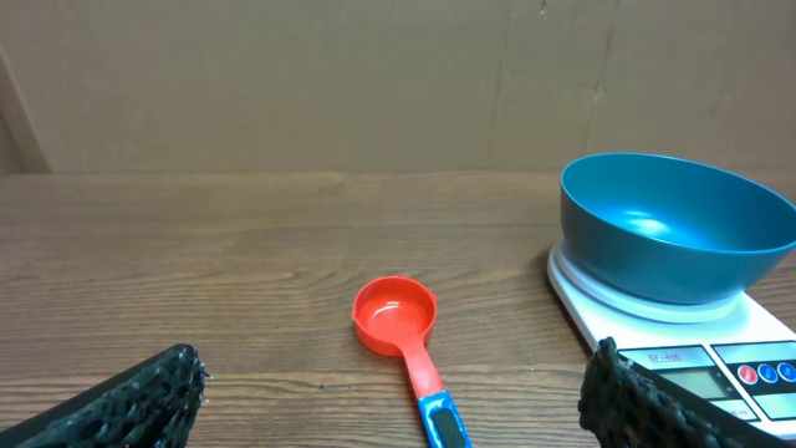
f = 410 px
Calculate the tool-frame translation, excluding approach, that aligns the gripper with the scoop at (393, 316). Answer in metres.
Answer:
0.004 metres left, 0.139 metres down
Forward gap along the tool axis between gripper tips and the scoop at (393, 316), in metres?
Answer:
Roughly 0.191 metres
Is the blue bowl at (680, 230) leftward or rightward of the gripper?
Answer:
Right
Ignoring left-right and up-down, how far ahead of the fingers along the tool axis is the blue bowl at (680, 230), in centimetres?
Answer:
Roughly 26.5 centimetres
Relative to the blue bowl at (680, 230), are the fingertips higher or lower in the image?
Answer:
Lower
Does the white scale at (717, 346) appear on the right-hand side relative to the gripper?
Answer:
Yes
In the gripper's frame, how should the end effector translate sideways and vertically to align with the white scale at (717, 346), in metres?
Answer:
0.229 metres right, 0.133 metres down
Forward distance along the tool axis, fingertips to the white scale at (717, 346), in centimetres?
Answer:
Roughly 15.0 centimetres
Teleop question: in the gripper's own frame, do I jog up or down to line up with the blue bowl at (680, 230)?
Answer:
Down
